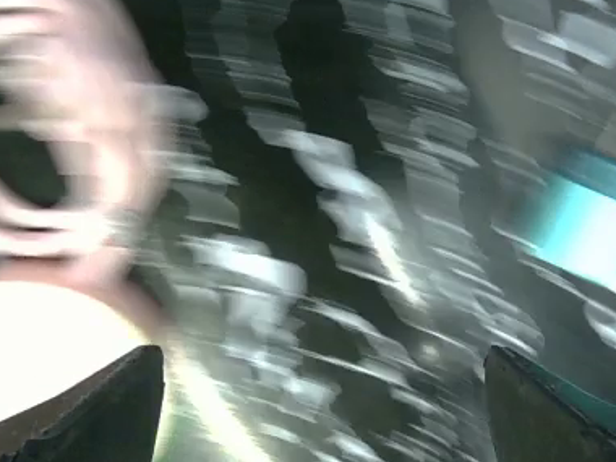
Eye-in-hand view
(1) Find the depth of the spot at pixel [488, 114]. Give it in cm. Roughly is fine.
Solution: That's 26 cm.
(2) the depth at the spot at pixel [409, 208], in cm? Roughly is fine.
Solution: 27 cm.
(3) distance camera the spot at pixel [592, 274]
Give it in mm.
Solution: It's roughly 274 mm from the lens.
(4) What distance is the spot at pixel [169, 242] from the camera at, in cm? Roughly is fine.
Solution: It's 27 cm away.
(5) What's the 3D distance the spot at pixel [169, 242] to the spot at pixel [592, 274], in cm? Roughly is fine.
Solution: Close to 18 cm.
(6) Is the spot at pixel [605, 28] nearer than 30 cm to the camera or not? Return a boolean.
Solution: true
